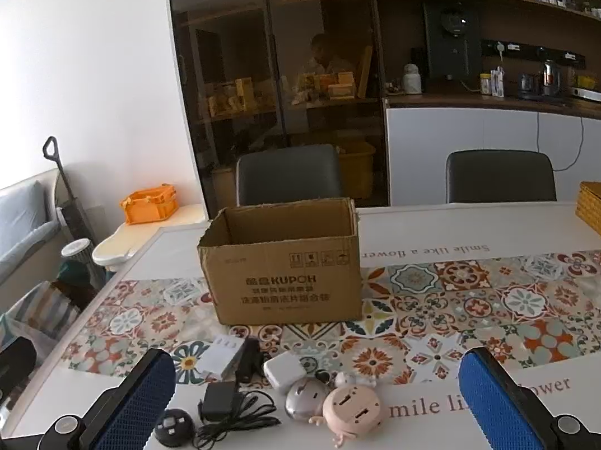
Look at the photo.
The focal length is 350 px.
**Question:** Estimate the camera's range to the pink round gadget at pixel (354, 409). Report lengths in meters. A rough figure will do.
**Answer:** 0.35 meters.

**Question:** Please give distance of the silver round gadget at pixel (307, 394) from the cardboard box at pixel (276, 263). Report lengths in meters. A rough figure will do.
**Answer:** 0.19 meters.

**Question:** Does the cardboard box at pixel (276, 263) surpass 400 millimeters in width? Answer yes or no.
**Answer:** No.

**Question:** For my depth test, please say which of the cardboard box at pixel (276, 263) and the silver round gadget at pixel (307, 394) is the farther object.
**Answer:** The cardboard box.

